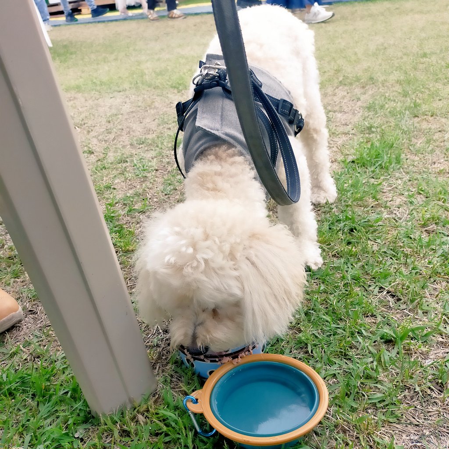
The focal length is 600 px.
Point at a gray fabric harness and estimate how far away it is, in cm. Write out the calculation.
Pixel: (225, 118)
Edge pixels: (182, 145), (281, 84)
Apparent span = √((281 - 182)² + (145 - 84)²) = 116 px
Physical span ≈ 15.6 cm
Depth = focal length × physical span / apparent span = 600 × 15.6 / 116 = 80.7 cm
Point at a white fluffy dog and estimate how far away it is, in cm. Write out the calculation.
Pixel: (231, 218)
Edge pixels: (201, 347), (304, 24)
Apparent span = √((304 - 201)² + (347 - 24)²) = 339 px
Physical span ≈ 38.7 cm
Depth = focal length × physical span / apparent span = 600 × 38.7 / 339 = 68.5 cm
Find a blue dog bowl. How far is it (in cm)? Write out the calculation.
Pixel: (261, 401)
Edge pixels: (184, 404), (326, 397)
Apparent span = √((326 - 184)² + (404 - 397)²) = 142 px
Physical span ≈ 15.6 cm
Depth = focal length × physical span / apparent span = 600 × 15.6 / 142 = 65.9 cm
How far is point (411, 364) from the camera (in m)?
0.70
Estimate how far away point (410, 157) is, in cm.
110.4
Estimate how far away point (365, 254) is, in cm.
87.5
